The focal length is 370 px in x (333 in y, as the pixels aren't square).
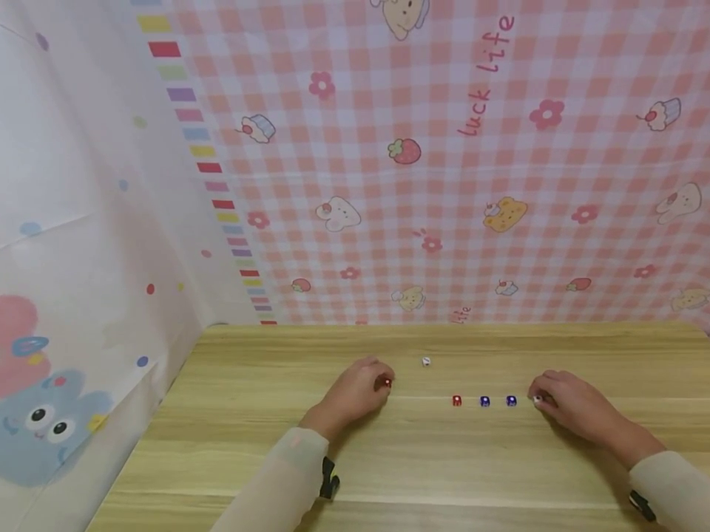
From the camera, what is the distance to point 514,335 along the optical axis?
2.314 ft

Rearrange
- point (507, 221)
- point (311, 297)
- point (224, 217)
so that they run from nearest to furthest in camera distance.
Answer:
point (507, 221)
point (224, 217)
point (311, 297)

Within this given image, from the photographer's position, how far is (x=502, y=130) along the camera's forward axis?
0.467 m

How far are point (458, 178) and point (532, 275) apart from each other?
0.255m

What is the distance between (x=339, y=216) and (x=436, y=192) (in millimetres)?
154

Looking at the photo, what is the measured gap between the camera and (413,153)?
50.3 cm

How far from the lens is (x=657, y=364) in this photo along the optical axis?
60.5cm

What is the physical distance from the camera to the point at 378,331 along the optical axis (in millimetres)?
766

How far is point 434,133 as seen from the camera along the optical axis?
18.97 inches

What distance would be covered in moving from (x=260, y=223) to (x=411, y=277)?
11.14 inches

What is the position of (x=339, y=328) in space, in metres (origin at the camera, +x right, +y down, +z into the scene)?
(-0.031, 0.148, 0.788)

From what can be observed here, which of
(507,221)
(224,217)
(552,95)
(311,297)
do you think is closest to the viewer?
(552,95)

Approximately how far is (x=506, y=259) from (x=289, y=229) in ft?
1.216

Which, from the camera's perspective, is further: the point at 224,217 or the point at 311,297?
the point at 311,297

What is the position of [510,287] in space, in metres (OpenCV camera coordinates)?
(0.287, 0.045, 0.661)

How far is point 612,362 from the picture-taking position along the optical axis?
0.625 m

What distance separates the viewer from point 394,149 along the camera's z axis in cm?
49.8

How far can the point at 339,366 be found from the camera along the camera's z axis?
70.8 cm

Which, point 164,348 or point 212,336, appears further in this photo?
point 212,336

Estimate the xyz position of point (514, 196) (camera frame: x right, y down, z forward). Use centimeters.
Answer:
(23.6, -11.6, 53.0)

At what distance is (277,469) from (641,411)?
0.556m

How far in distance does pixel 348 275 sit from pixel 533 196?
0.346 m

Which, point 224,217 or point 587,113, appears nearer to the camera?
point 587,113
